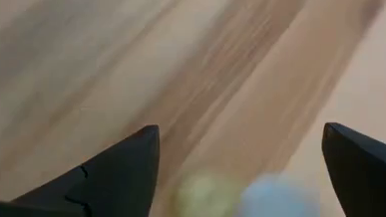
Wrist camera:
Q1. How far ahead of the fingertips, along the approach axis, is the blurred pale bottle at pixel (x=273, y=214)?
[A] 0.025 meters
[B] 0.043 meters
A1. [A] 0.025 meters

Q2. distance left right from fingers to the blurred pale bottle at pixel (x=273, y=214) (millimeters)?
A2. Right by 19 millimeters.

